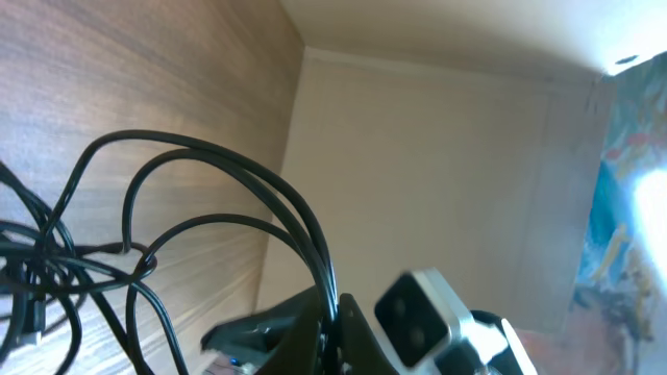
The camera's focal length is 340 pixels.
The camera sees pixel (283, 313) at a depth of 185 mm.
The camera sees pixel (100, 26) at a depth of 317 mm.
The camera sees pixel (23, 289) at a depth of 262 mm.
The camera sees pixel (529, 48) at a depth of 696 mm.
